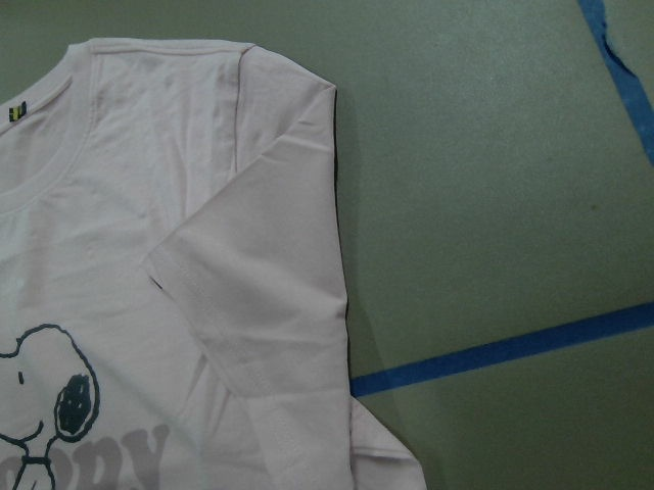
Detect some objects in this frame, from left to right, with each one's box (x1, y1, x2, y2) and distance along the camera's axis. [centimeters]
light pink t-shirt: [0, 38, 425, 490], 27.9 cm
blue tape strip: [351, 302, 654, 397], 21.2 cm

